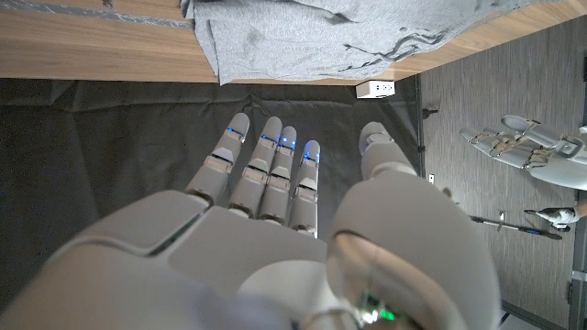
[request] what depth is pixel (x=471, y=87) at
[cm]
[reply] 156.4 centimetres
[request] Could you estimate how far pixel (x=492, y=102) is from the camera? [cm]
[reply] 148.9 centimetres
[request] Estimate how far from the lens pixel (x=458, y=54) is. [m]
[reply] 0.582 metres
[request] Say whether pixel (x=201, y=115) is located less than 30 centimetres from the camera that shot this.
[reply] nope
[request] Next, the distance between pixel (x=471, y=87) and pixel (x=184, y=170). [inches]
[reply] 80.9 inches
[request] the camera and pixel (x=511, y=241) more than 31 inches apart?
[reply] yep
